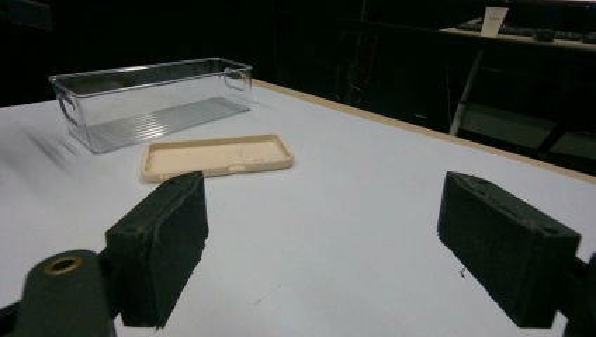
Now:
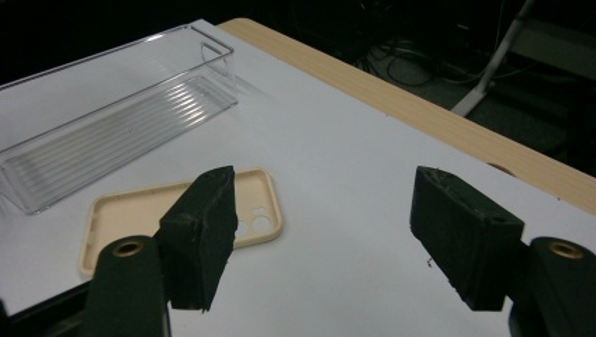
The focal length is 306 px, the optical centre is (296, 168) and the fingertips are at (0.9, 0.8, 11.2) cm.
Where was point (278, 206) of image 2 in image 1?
[288, 149]
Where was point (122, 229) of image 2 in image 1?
[169, 164]
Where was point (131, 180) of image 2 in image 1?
[174, 140]
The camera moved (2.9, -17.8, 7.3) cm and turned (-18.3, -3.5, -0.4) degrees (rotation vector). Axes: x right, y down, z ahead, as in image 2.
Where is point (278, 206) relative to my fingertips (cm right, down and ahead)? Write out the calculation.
Match in image 1: (288, 149)
Lens distortion: small
With the camera's turn undone = (288, 149) rotated by (18.3, 3.5, 0.4) degrees = (307, 45)
Shift in y = 45 - 206 = -161 px
Pixels from centre = 45 - 168 = -123 px
Depth = (focal length * move down - pixels from centre * move ahead) / shift = (306 * (-17.8) - (-123) * 7.3) / (-161) = (-5446.8 - (-897.9)) / (-161) = -4548.9 / (-161) = 28.3 cm
Right of the camera = (x - centre x) * depth / focal length = (278 - 296) * 28.3 / 306 = -1.7 cm
Down from the camera = (y - centre y) * depth / focal length = (206 - 168) * 28.3 / 306 = 3.5 cm
From the fingertips = (right, down, depth) - fingertips = (-1.7, 3.5, 28.3) - (0.9, 0.8, 11.2) = (-2.6, 2.7, 17.1) cm
Between the fingers? no
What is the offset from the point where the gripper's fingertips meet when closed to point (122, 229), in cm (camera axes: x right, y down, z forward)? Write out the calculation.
Match in image 1: (169, 164)
Lens distortion: small
With the camera's turn undone = (169, 164) rotated by (18.3, 3.5, 0.4) degrees = (184, 63)
Shift in y = 63 - 229 = -166 px
Pixels from centre = 63 - 168 = -105 px
Depth = (focal length * move down - pixels from centre * move ahead) / shift = (306 * (-17.8) - (-105) * 7.3) / (-166) = (-5446.8 - (-766.5)) / (-166) = -4680.3 / (-166) = 28.2 cm
Right of the camera = (x - centre x) * depth / focal length = (122 - 296) * 28.2 / 306 = -16.0 cm
Down from the camera = (y - centre y) * depth / focal length = (229 - 168) * 28.2 / 306 = 5.6 cm
From the fingertips = (right, down, depth) - fingertips = (-16.0, 5.6, 28.2) - (0.9, 0.8, 11.2) = (-16.9, 4.8, 17.0) cm
Between the fingers? no
